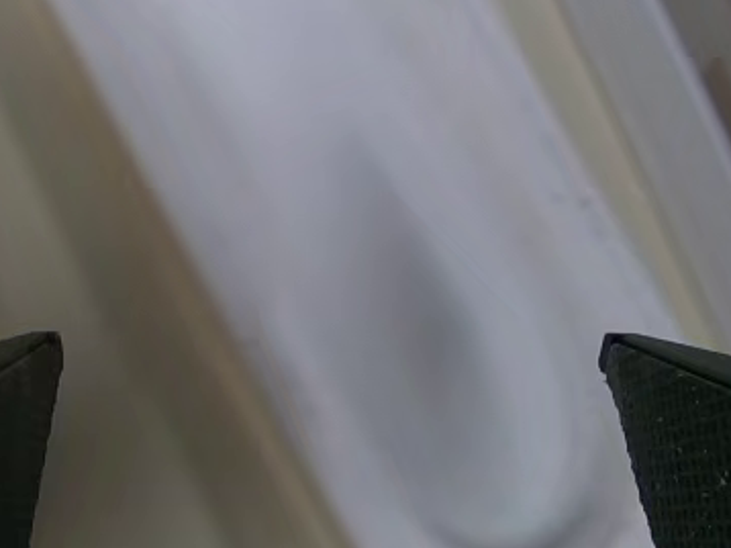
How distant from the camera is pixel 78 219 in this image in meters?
0.124

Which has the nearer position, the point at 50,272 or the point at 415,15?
the point at 50,272

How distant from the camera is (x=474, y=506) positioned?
14.3 centimetres

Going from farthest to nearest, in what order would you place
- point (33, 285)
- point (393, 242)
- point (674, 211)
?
point (674, 211) > point (393, 242) > point (33, 285)

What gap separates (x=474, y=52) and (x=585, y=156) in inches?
1.42

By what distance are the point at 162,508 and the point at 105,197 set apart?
1.99 inches

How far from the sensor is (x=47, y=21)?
13.5 cm

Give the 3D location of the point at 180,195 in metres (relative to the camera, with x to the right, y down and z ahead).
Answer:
(-0.031, -0.013, 0.132)

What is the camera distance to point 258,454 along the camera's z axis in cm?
12.6

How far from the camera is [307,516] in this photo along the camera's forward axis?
0.127 meters

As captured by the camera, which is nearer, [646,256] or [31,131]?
[31,131]

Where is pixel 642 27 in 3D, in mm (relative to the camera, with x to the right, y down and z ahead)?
(70, -63, 218)

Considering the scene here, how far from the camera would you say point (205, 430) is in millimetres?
122

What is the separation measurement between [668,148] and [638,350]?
127 millimetres

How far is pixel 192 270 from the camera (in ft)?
0.425

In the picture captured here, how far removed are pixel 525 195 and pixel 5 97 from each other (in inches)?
4.25

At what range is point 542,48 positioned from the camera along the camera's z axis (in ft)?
0.668

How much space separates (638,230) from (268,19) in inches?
3.90

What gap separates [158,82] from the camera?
139mm

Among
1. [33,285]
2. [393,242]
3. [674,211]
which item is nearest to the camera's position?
[33,285]

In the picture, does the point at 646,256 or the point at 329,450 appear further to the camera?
the point at 646,256

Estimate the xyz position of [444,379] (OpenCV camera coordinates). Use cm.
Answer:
(1.4, 1.9, 15.0)

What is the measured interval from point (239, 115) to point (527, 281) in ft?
0.224
